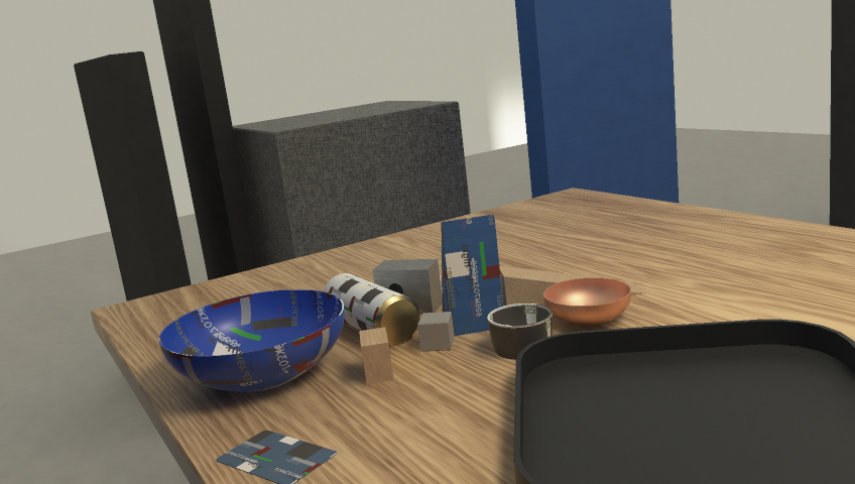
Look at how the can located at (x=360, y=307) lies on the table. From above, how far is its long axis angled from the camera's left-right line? About 57 degrees.
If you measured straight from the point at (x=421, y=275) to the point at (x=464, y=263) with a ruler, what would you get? About 4 inches.
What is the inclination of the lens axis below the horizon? About 14 degrees.
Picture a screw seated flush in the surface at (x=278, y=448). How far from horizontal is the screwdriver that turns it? About 90 degrees.
